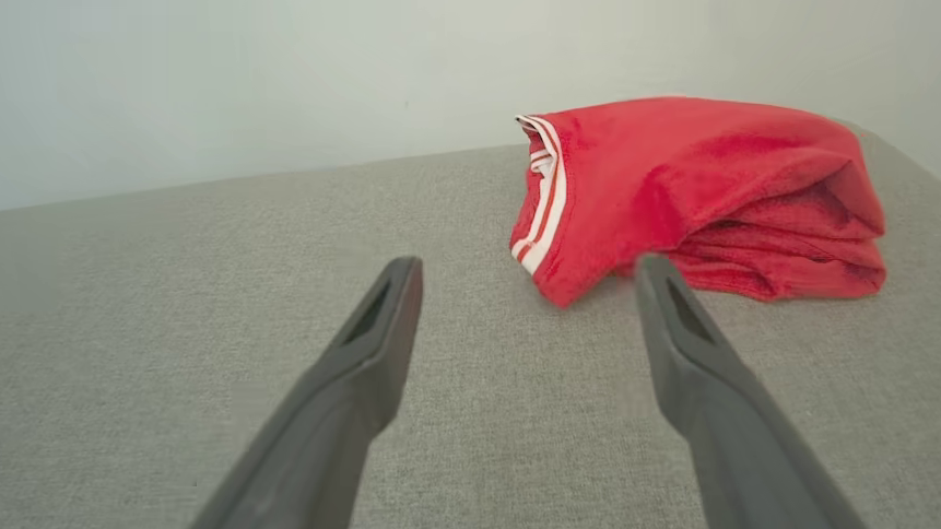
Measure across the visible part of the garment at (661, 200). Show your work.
Real size ≈ 19.1 cm
Edges: (524, 205), (874, 193)
Apparent size = √((874 − 524)² + (205 − 193)²) = 350 px
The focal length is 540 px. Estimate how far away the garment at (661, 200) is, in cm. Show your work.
Depth = focal length × real size ÷ apparent size = 540 × 19.1 ÷ 350 = 29.5 cm
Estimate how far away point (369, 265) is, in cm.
31.9
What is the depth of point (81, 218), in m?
0.417
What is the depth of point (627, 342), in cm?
25.7
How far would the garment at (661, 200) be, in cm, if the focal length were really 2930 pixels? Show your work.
Depth = focal length × real size ÷ apparent size = 2930 × 19.1 ÷ 350 = 159.9 cm
